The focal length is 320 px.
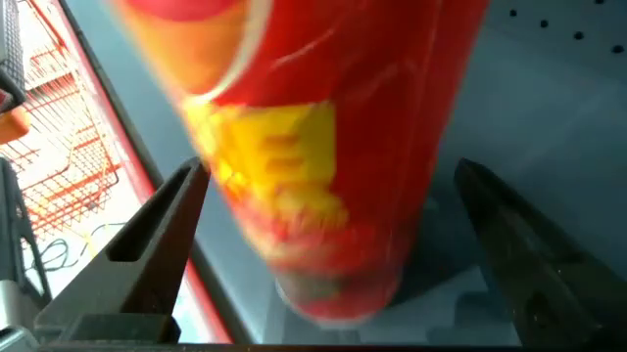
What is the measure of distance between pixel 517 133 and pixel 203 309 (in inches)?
9.28

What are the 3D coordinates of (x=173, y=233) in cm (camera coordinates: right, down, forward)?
(-3.9, 1.6, 8.9)

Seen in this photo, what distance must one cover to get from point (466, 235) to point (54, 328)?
0.615 ft

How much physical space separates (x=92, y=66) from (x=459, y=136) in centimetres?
36.6

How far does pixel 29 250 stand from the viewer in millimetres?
332

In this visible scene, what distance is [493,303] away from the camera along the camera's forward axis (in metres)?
0.16

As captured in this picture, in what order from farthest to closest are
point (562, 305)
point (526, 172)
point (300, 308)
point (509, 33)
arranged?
point (509, 33) > point (526, 172) > point (300, 308) > point (562, 305)

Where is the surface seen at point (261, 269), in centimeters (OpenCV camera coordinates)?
(-3.1, 5.5, 19.0)

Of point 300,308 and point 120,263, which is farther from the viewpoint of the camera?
point 300,308

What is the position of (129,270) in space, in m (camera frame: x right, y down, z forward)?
(-0.041, 0.021, 0.072)

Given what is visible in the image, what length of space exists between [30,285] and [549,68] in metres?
0.49

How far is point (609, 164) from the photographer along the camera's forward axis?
204 millimetres

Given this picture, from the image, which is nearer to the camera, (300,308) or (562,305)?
(562,305)

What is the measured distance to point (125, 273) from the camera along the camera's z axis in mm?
72

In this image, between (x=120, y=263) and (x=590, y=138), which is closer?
(x=120, y=263)

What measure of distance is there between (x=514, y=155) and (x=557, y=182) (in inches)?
1.15

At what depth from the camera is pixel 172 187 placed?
10.0 cm

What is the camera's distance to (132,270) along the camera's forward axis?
7.2 centimetres

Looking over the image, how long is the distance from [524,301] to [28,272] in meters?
0.40

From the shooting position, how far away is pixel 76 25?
0.40 m

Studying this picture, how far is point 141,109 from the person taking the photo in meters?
0.30

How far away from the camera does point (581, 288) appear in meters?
0.07

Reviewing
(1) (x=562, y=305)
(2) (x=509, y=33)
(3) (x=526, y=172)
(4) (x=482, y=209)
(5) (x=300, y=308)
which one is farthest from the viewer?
(2) (x=509, y=33)
